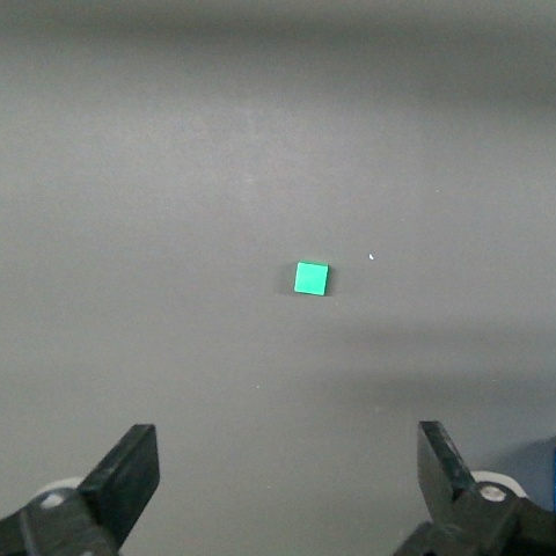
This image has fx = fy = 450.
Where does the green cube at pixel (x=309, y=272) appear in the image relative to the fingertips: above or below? The green cube at pixel (x=309, y=272) appears above the fingertips in the image.
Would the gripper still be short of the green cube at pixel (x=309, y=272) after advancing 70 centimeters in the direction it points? No.
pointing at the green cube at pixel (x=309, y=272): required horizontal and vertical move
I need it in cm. Slide 0.0 centimeters to the right and 4.1 centimeters up.
